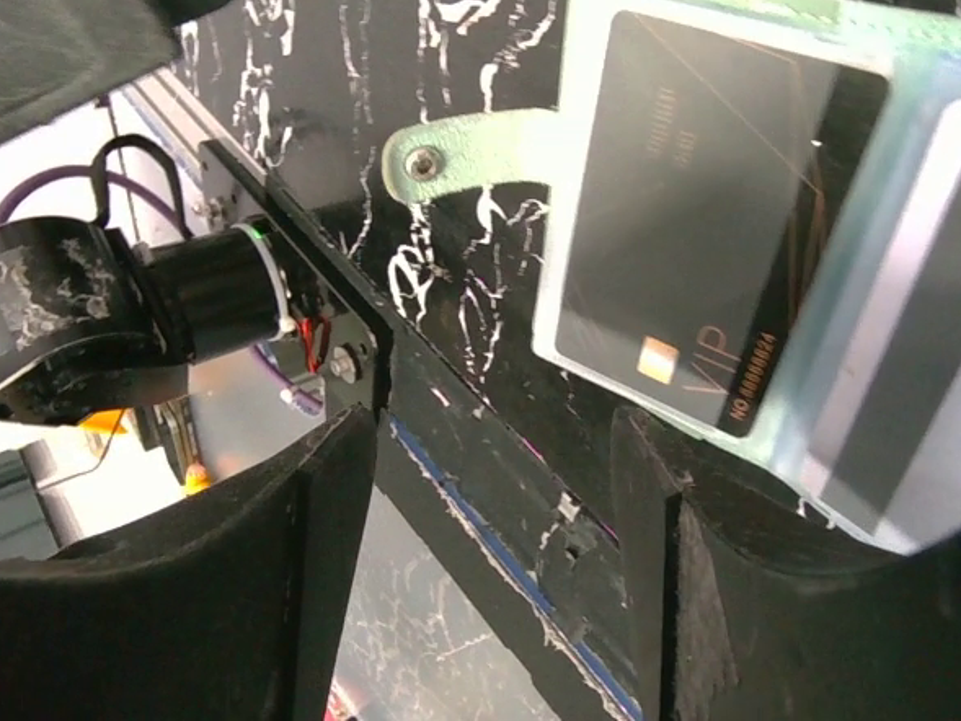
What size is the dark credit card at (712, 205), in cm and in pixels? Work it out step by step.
Real size ≈ 8.3 cm
Edges: (663, 402), (753, 44)
Size in the image = √((753 - 663)² + (402 - 44)²) = 369 px
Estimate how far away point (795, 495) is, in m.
0.17
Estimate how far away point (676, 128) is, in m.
0.14
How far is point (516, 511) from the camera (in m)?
0.28
